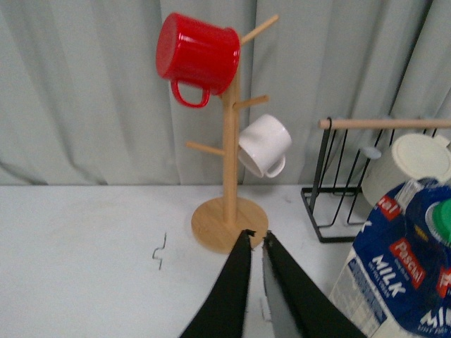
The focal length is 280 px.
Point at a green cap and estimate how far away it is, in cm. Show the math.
Location: (442, 210)
Edge pixels: (441, 202), (441, 236)
Size in the image = 236 − 202 = 34 px
Physical size ≈ 2.3 cm
Distance from the camera = focal length × physical size / size in the image = 280 × 2.3 / 34 = 18.9 cm
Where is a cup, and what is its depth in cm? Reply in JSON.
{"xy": [265, 141], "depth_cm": 38.5}
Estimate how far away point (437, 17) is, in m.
0.372
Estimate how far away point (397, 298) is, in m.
0.226
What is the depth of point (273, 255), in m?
0.084
